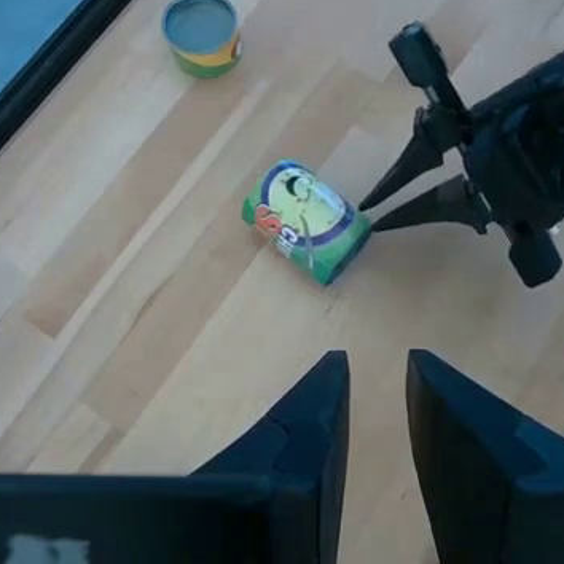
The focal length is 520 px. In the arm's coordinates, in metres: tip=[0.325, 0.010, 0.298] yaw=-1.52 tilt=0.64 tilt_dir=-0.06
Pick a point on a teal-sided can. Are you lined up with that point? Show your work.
Teal-sided can: pixel (297, 211)
Spot straight below the gripper: (307, 417)
Gap right in the image ≈ -0.012 m
Gap up in the image ≈ 0.143 m
Image right, in the arm's axes = (cos(yaw), sin(yaw)) = (cos(-1.52), sin(-1.52)) = (0.051, -0.999)
Image up, in the arm's axes = (-sin(yaw), cos(yaw)) = (0.999, 0.051)
Move = gap right × image right + gap up × image up = -0.012 × (0.051, -0.999) + 0.143 × (0.999, 0.051) = (0.142, 0.019) m
Goal = tip + move = (0.325, 0.010) + (0.142, 0.019) = (0.467, 0.029) m
Distance to move = √(0.142² + 0.019²) = 0.143 m
Lined up (within 0.02 m)? 0.143 ≥ 0.02, so no
